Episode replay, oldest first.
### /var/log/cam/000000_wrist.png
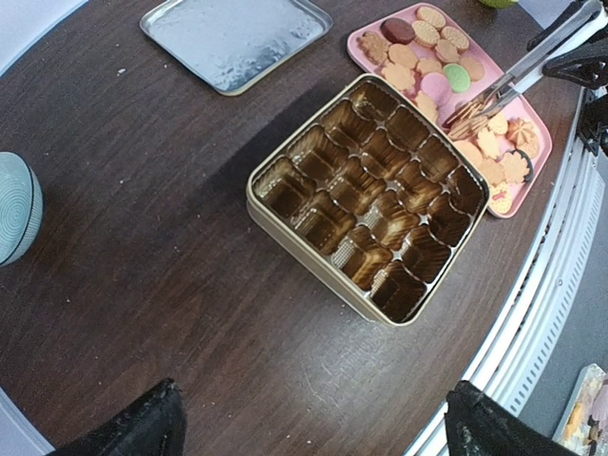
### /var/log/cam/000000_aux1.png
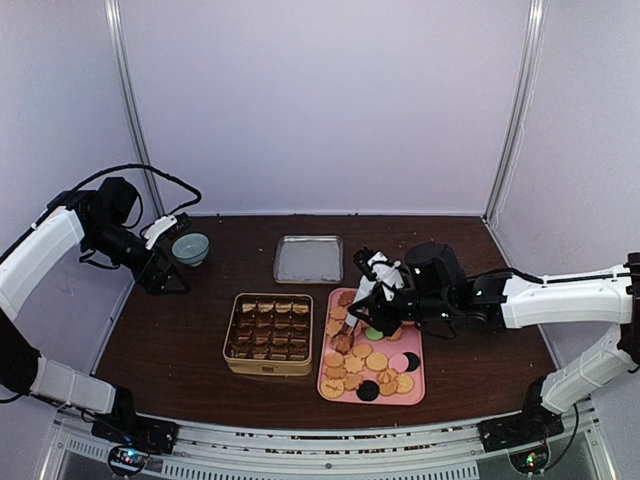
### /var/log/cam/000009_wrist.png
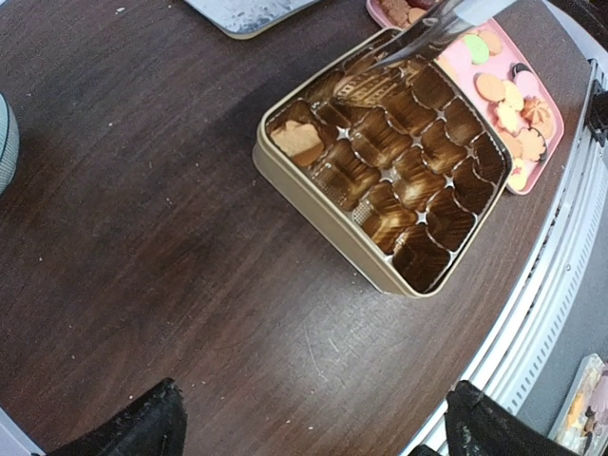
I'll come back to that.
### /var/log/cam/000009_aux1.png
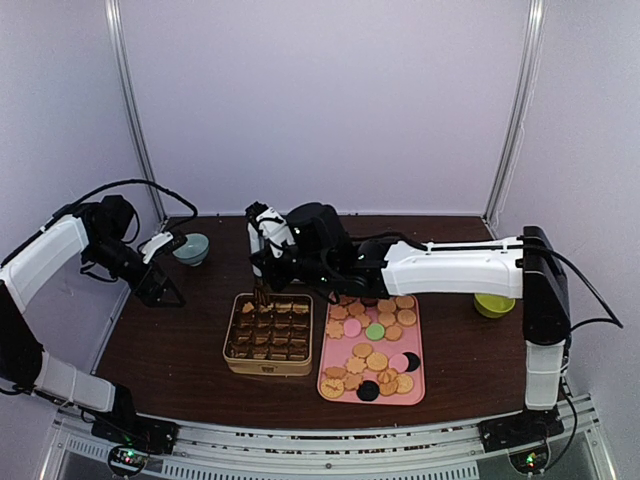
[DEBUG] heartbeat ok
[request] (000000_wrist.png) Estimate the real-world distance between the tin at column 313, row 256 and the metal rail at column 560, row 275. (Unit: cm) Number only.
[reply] 38.2
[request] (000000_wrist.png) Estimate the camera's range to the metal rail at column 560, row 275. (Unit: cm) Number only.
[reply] 36.8
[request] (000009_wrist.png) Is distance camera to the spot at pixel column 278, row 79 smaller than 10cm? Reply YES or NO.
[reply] NO
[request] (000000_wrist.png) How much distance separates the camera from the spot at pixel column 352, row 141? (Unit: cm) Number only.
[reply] 30.7
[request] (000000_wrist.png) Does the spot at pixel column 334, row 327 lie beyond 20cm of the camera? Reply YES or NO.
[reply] YES
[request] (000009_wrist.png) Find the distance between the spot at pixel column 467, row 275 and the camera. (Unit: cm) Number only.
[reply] 30.4
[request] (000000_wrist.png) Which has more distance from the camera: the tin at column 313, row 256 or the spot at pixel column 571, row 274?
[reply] spot at pixel column 571, row 274
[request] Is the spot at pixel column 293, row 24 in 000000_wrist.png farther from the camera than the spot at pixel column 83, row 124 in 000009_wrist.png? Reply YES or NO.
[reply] YES
